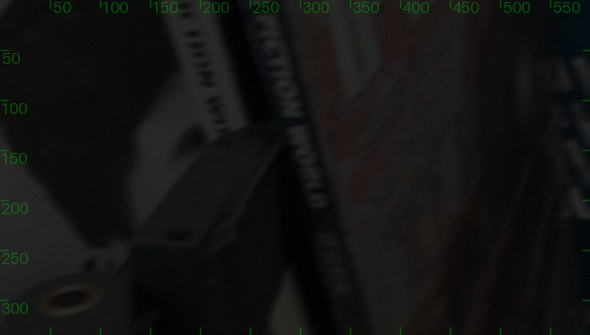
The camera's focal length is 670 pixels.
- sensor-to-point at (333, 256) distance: 9.0 cm
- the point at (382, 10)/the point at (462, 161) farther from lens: the point at (462, 161)
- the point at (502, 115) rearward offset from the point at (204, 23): 10.3 cm
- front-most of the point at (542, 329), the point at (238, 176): the point at (238, 176)
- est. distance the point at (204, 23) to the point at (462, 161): 8.9 cm
